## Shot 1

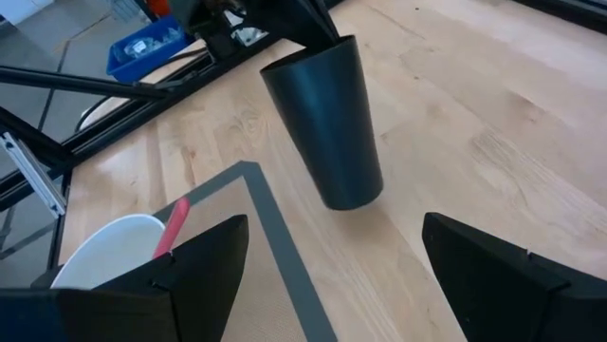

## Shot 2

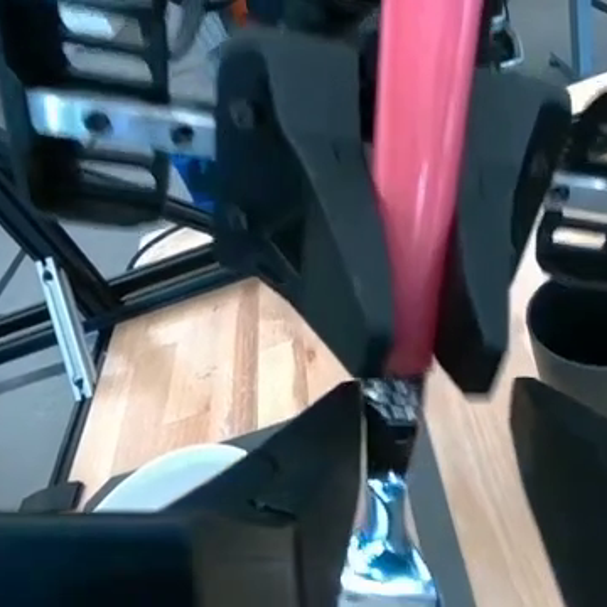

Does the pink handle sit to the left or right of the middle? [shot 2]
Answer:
Right
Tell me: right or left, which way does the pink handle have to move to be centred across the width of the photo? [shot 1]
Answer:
Right
